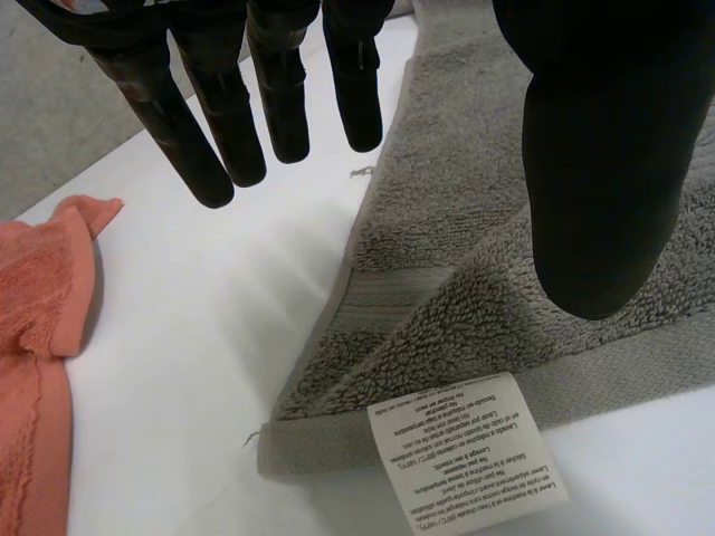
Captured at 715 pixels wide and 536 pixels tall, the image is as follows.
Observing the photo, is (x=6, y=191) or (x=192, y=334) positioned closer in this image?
(x=192, y=334)

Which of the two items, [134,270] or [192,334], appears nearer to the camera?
[192,334]

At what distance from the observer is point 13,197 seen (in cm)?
54.8

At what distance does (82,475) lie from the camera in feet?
0.668

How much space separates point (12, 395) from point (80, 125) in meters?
0.417

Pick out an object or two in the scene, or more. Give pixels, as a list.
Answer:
- label (468,448)

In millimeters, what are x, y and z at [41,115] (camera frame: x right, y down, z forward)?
(-381, -188, 523)

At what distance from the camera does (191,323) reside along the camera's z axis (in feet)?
0.806

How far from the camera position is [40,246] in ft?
1.039

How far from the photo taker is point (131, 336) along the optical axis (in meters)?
0.260

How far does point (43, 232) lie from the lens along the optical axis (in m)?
0.341

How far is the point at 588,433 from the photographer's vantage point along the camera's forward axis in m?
0.131

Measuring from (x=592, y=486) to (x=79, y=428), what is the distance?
0.235m

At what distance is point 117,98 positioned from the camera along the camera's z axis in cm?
55.2

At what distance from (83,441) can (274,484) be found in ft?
0.388

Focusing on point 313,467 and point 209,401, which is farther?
point 209,401

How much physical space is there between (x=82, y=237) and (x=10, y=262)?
1.88 inches

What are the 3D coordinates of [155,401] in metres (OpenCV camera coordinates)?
(-0.101, 0.065, 0.217)
